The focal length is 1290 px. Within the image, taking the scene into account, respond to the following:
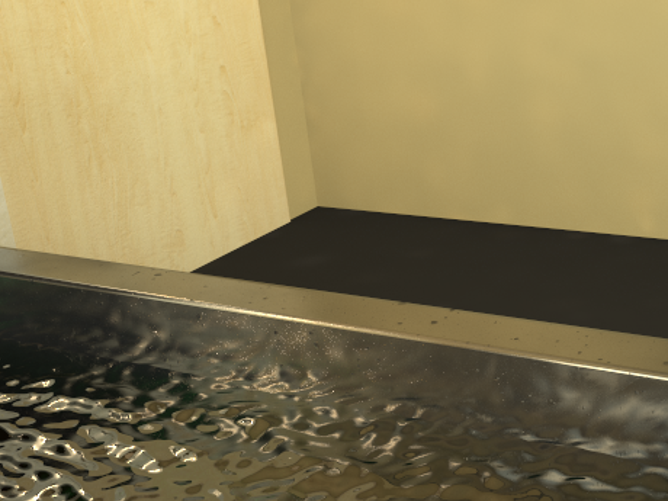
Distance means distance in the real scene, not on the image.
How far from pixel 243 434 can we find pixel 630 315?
2.04m

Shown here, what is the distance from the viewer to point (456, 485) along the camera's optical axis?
1445mm

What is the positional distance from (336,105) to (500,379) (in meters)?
3.17

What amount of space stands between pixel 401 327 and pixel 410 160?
2918 millimetres

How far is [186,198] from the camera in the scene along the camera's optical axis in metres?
4.24

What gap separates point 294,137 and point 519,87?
92 centimetres

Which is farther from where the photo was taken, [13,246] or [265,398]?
[13,246]

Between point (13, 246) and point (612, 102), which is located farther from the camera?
point (612, 102)

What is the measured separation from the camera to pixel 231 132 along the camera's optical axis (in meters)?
4.39

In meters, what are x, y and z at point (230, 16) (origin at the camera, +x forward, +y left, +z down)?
(4.33, 0.34, -0.78)

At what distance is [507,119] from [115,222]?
1.30 metres

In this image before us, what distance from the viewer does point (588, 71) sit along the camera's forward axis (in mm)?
3970

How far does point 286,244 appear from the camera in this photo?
14.6ft

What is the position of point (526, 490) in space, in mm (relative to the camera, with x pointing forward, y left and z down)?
(1413, -214, 266)

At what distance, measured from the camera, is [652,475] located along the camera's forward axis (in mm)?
1407

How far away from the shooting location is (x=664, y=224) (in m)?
3.99

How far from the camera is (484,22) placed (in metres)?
4.14

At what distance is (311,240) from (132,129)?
76 centimetres

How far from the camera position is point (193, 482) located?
1541 mm

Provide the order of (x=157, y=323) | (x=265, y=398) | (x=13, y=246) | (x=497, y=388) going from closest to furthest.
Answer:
(x=497, y=388) → (x=265, y=398) → (x=157, y=323) → (x=13, y=246)

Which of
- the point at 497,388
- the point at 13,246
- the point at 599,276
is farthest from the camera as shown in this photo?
the point at 599,276

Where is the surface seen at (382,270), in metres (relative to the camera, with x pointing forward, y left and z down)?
(4.06, -0.15, 0.06)

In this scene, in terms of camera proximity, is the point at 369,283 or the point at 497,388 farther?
the point at 369,283
